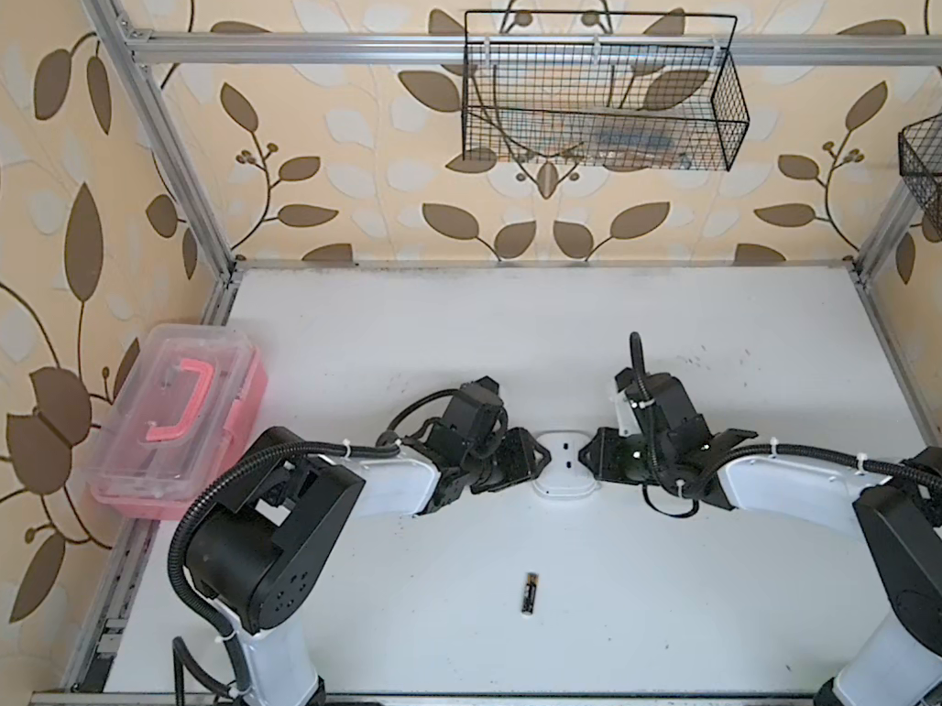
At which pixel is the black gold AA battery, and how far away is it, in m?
(531, 591), 0.853 m
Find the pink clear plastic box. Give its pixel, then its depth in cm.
(192, 396), 91.2 cm
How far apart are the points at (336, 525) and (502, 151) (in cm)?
74.9
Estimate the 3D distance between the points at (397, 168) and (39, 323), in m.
0.55
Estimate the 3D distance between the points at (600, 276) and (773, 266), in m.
0.32
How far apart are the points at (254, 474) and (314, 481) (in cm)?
4.7
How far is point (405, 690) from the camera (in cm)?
79.3
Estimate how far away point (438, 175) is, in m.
1.11
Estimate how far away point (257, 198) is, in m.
1.16
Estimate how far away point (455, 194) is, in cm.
114.2
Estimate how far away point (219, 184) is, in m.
1.14
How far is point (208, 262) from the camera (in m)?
1.23
